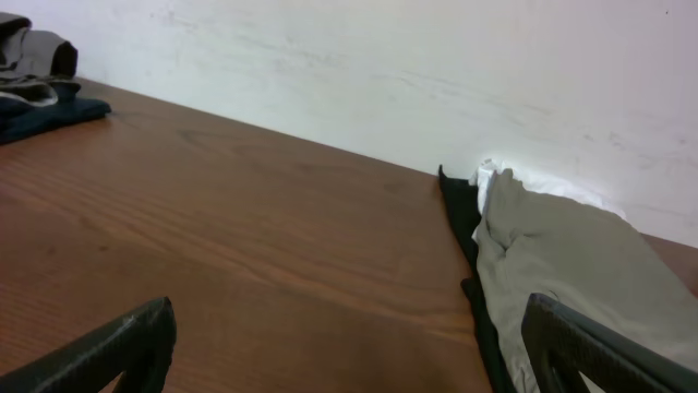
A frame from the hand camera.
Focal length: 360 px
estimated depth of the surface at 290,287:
33.1 centimetres
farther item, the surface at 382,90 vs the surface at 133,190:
the surface at 382,90
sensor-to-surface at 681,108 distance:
50.6 centimetres
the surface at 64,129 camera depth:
48.7 centimetres
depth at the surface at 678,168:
54.3 centimetres
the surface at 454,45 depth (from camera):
52.1 centimetres
